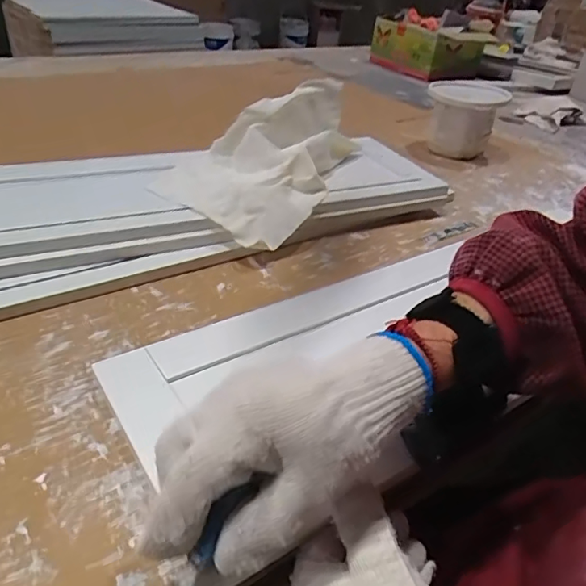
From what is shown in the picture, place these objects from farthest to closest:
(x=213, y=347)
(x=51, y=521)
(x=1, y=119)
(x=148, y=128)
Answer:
(x=148, y=128) > (x=1, y=119) > (x=213, y=347) > (x=51, y=521)

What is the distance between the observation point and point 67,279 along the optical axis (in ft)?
1.46

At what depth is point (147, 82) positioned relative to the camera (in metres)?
1.10

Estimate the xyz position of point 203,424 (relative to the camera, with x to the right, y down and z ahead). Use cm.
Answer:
(-4.0, 5.9, 23.2)

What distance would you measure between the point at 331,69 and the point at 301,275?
1.05m

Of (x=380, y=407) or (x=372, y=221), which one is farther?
(x=372, y=221)

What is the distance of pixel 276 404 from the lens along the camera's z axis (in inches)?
8.86

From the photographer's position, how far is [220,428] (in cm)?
22.2

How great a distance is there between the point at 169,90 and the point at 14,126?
13.21 inches

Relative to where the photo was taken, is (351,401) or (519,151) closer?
(351,401)

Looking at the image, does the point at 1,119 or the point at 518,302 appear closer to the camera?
the point at 518,302

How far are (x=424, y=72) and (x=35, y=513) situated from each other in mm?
1282

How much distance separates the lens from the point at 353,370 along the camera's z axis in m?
0.25

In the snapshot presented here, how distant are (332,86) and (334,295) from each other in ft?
1.02

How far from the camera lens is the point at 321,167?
0.63 m

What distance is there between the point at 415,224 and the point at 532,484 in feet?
1.01

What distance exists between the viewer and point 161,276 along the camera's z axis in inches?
18.63

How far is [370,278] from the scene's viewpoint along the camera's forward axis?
0.49 metres

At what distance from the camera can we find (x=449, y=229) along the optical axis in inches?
24.01

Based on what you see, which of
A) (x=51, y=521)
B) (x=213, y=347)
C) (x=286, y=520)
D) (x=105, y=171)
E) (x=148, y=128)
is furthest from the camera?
(x=148, y=128)

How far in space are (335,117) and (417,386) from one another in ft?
1.61

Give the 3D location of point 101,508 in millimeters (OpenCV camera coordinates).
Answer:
(-107, 120, 290)

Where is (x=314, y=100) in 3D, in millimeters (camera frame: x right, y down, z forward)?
(26, -234, 633)
